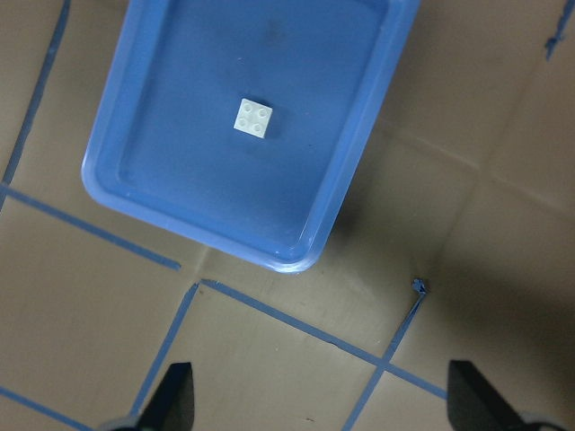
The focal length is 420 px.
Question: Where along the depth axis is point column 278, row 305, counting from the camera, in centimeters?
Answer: 47.9 centimeters

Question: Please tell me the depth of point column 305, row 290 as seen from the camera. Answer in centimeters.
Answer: 47.5 centimeters

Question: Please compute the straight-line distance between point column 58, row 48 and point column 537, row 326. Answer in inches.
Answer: 24.1 inches

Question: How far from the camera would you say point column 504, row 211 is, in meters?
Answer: 0.457 meters

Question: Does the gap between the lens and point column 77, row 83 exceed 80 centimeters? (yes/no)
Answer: No

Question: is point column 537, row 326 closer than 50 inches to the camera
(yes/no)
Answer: Yes

